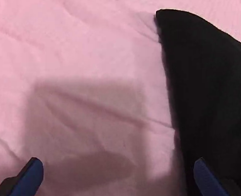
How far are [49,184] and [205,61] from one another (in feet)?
0.55

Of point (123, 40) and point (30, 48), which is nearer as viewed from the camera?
point (30, 48)

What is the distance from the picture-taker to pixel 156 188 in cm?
12.5

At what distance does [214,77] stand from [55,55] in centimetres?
14.5

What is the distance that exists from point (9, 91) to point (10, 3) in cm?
12.5

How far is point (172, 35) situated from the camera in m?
0.18

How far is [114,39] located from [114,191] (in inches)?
5.45

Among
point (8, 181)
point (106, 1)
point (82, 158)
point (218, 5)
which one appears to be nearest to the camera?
point (8, 181)

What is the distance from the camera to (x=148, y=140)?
142 millimetres

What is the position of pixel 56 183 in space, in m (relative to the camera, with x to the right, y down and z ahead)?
(-0.044, 0.059, 0.114)

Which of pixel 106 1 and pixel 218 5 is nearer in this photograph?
pixel 106 1

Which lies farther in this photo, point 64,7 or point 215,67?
point 64,7

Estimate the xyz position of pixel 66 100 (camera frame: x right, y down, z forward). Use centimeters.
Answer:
(-4.3, 0.2, 14.4)

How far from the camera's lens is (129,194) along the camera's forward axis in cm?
12.0

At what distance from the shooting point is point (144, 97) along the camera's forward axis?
159 mm

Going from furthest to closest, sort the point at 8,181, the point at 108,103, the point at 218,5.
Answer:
the point at 218,5 > the point at 108,103 > the point at 8,181

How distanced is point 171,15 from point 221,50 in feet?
0.22

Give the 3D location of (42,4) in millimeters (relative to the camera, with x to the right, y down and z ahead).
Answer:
(-90, -110, 184)

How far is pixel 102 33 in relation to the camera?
0.18 m

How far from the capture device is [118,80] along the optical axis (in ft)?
0.53

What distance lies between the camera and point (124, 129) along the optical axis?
14.3 centimetres

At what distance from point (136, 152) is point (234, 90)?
105 millimetres

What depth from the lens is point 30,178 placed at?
0.294 feet
